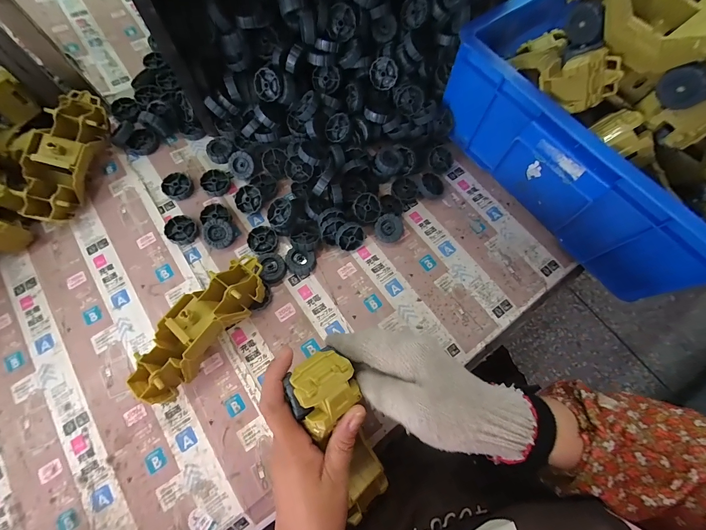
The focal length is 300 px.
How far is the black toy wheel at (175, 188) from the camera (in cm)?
42.2
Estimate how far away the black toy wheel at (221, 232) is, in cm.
39.6
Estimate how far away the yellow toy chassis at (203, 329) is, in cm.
34.4
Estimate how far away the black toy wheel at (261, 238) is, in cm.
40.3
